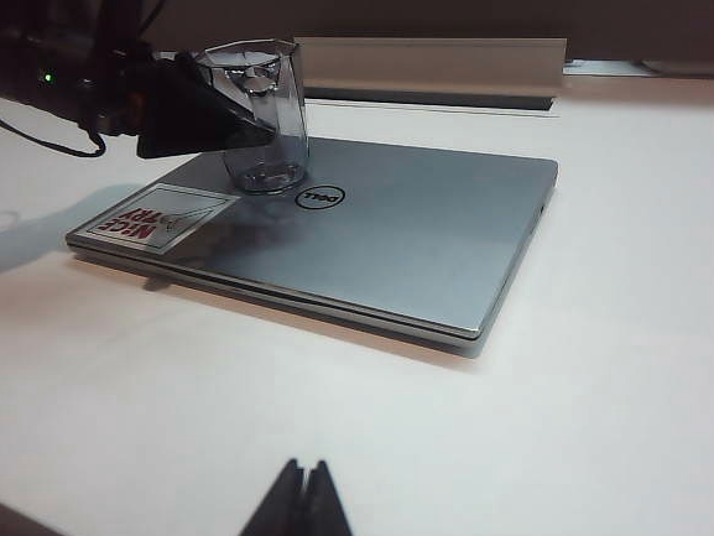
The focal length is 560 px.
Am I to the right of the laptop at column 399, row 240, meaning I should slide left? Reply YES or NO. NO
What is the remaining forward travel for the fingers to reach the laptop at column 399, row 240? Approx. 267 millimetres.
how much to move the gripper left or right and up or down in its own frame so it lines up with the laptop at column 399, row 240 Right 29 millimetres, down 101 millimetres.
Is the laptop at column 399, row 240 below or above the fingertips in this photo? Above.
